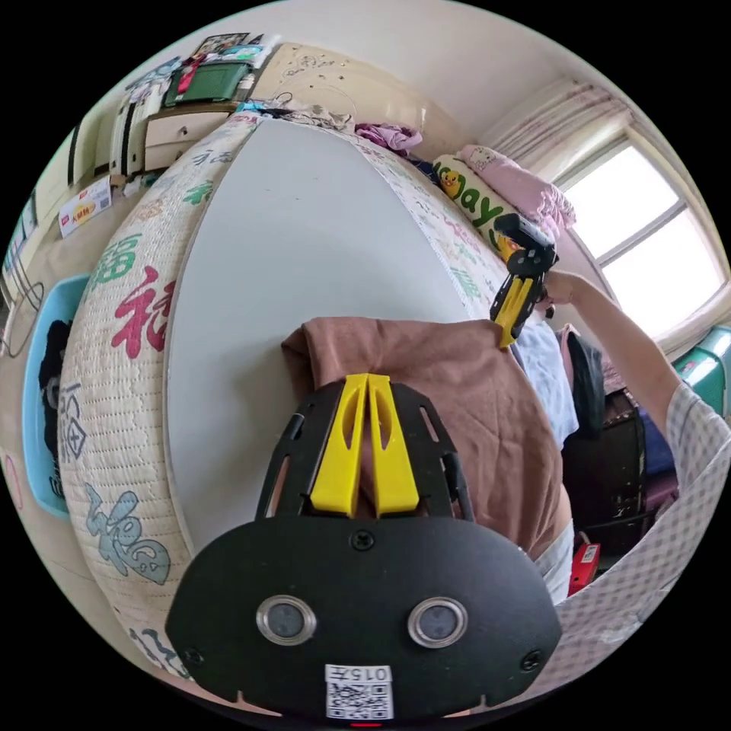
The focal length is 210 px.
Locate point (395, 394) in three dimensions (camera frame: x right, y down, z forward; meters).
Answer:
(0.014, 0.010, 0.106)

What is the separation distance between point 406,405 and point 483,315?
0.429m

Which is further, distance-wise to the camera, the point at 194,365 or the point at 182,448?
the point at 194,365

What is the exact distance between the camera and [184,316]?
129 mm

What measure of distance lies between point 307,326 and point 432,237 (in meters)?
0.475

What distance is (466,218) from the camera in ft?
2.984

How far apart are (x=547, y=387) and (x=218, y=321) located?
572mm

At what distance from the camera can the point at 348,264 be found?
0.246 m

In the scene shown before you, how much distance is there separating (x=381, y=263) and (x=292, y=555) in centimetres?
32.0

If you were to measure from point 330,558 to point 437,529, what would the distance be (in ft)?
0.095

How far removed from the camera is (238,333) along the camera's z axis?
150 mm

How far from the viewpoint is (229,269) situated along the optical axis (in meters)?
0.163

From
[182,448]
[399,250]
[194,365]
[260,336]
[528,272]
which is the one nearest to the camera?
[182,448]

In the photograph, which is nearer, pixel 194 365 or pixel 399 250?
pixel 194 365

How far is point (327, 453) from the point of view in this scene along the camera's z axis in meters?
0.077

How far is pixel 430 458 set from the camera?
0.074 metres

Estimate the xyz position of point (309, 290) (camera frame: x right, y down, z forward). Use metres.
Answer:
(-0.059, -0.083, 0.201)

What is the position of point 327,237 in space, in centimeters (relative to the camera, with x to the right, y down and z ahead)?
(-5.3, -18.0, 24.8)

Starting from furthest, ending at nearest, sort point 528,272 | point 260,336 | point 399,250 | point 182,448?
point 399,250, point 528,272, point 260,336, point 182,448

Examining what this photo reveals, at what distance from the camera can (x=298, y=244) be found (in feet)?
0.712

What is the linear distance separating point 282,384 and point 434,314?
0.780ft

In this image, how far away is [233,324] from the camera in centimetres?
15.0

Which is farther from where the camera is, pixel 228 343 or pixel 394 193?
pixel 394 193
